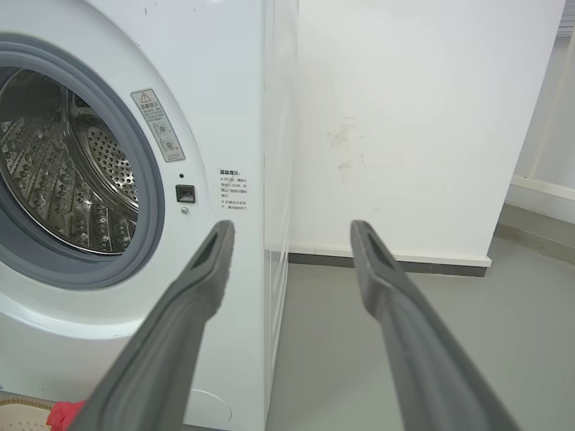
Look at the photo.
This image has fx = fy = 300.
what is distance of the white wall at (414, 120) to the camera
Tell me briefly.
Estimated at 84.2 centimetres.
Tell me if the surface at (402, 312) is beyond 4 centimetres from the camera. True or false?
true
Which one is more in the foreground, the surface at (99, 258) or the surface at (200, 274)? Tell me briefly.
It looks like the surface at (200, 274) is nearer.
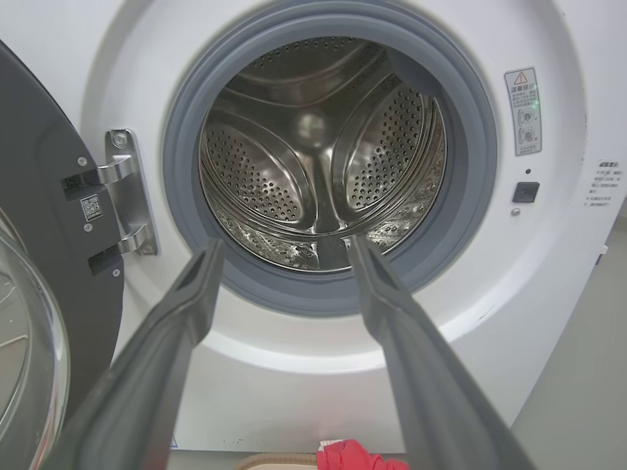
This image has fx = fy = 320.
what is distance of the steel drum at (321, 151) to the camera
Tell me briefly.
Estimated at 69.2 centimetres.
Tell me if the surface at (94, 50) is beyond 10 centimetres from the camera. True or false?
true
Which one is more in the foreground, the surface at (313, 203) or the surface at (102, 109)? Tell me briefly.
It looks like the surface at (102, 109) is nearer.
